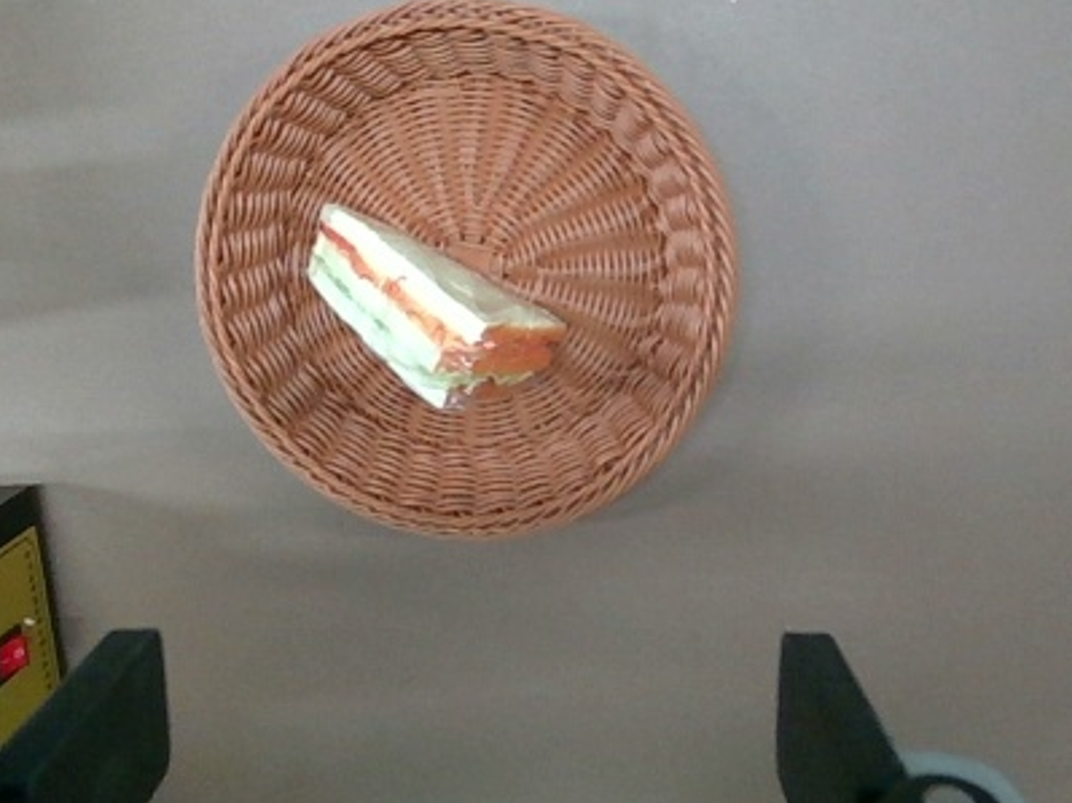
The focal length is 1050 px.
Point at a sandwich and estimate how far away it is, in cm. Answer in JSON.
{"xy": [425, 312], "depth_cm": 51.2}
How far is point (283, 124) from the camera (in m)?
0.57
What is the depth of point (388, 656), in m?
0.66
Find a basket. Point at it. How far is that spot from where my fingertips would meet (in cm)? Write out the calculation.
Where the fingertips would meet: pixel (480, 648), depth: about 16.3 cm
Basket: pixel (270, 210), depth: about 58.9 cm
Forward = object depth - fingertip depth = 58.9 - 16.3 = 42.6 cm
Right of the fingertips: about -15.1 cm
Down from the fingertips: about -11.1 cm
Total distance = sqrt(forward^2 + right^2 + down^2) = sqrt(42.6^2 + (-15.1)^2 + (-11.1)^2) = 46.5 cm
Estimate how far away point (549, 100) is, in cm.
58.4
